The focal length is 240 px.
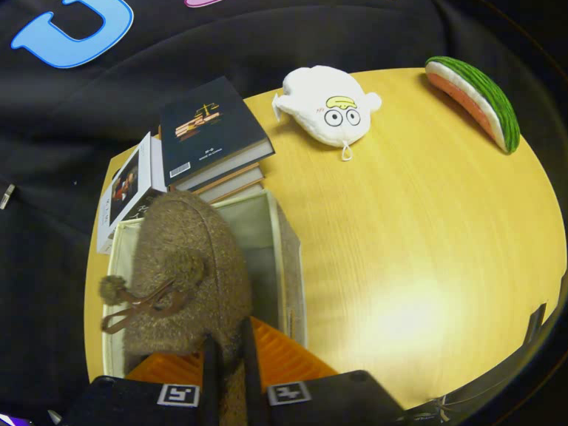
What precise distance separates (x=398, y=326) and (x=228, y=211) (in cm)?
28.6

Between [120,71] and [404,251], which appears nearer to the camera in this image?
[404,251]

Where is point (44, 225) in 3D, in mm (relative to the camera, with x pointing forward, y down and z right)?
(582, 43, -891)

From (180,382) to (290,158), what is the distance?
438mm

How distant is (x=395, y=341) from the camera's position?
265 millimetres

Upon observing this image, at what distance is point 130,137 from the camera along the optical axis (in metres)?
0.638

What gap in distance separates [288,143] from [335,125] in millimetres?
130

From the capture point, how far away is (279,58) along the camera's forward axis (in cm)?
54.9

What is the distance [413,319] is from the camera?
0.274m

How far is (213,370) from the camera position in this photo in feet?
0.257

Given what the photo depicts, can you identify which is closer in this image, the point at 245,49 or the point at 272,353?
the point at 272,353

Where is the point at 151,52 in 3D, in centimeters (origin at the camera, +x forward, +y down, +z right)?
(42.2, -49.2, -30.1)

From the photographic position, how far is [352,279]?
0.327 meters

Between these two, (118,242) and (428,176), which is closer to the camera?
(118,242)

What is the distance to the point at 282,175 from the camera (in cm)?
44.1

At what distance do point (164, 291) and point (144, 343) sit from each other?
37 millimetres

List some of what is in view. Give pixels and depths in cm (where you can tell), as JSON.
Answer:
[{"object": "white plush toy", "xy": [328, 109], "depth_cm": 36.4}, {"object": "fuzzy brown shoe", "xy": [187, 267]}, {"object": "wooden table", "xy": [416, 231], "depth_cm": 33.4}, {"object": "pale fabric-walled storage box", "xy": [285, 259]}, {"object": "watermelon-slice toy", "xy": [479, 100]}]

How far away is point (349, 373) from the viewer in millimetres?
70
